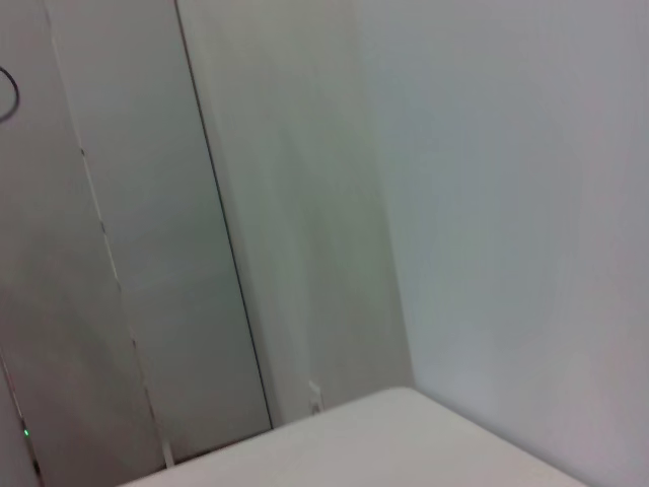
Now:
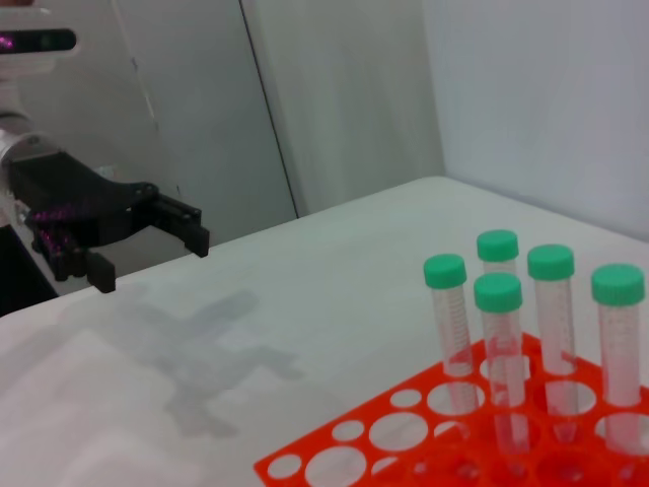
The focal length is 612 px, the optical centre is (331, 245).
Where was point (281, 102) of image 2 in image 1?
[250, 270]
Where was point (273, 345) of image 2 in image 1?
out of view
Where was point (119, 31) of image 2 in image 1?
[89, 198]
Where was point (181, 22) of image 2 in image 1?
[153, 191]
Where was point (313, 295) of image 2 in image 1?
out of view
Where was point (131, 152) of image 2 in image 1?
[90, 317]
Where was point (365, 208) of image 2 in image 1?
[333, 429]
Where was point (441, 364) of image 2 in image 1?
out of view
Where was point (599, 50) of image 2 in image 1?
[585, 302]
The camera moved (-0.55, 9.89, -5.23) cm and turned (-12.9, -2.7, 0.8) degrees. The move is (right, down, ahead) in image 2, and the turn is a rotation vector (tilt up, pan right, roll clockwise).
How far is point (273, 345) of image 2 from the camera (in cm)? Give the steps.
Same point in image 1: out of view, so can't triangulate
Estimated depth ≈ 54.5 cm
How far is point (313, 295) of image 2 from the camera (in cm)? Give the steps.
Same point in image 1: out of view, so can't triangulate
Estimated depth ≈ 61.6 cm
